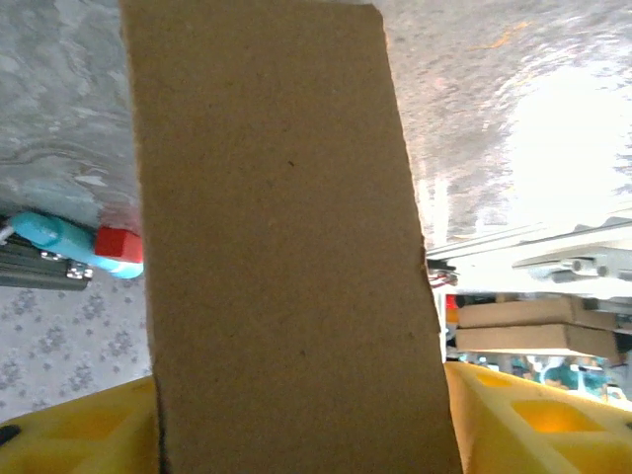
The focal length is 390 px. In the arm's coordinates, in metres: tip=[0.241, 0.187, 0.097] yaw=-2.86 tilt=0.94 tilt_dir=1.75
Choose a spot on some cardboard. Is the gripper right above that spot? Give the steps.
Cardboard: at (297, 355)
Going straight down, the gripper lands at: (354, 61)
Offset right in the image ≈ -0.005 m
Offset up in the image ≈ 0.025 m (measured parallel to the ground, though from here the point appears below the landing spot)
Image right, in the arm's axes = (cos(yaw), sin(yaw)) = (cos(-2.86), sin(-2.86)) = (-0.961, -0.278)
Image up, in the arm's axes = (-sin(yaw), cos(yaw)) = (0.278, -0.961)
Move = offset right * image right + offset up * image up = -0.005 * (-0.961, -0.278) + 0.025 * (0.278, -0.961) = (0.012, -0.023) m
Target = tip + move = (0.241, 0.187) + (0.012, -0.023) = (0.253, 0.164) m
Length of the move = sqrt(0.012^2 + (-0.023)^2) = 0.026 m
Lined up (within 0.02 m)? 0.026 >= 0.02, so no
